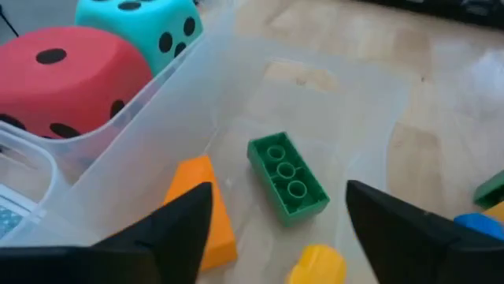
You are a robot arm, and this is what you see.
Estimate the sideways and vertical offset of the green block near (298, 197) from the gripper's line of sight. Reply in plain English.
Pointing the fingers straight at the green block near (298, 197) calls for a shift of 1.9 cm to the right and 3.4 cm down.
Report the distance the green block near (298, 197) lies ahead of the fingertips along the gripper's heading. Reply in plain English.
The green block near (298, 197) lies ahead of the gripper tips, along the gripper axis, by 4.9 cm.
For the fingertips to meet the red die near (75, 71), what sideways, vertical and forward/back shift is required? Reply in plain English.
The move that takes the tool tip to the red die near (75, 71), in its own frame, is 11.4 cm to the left, 4.5 cm up and 5.6 cm forward.
What is the separation between the fingertips and the orange block near (194, 170)? Reply in plain English.
The distance separating the orange block near (194, 170) from the fingertips is 7.1 cm.
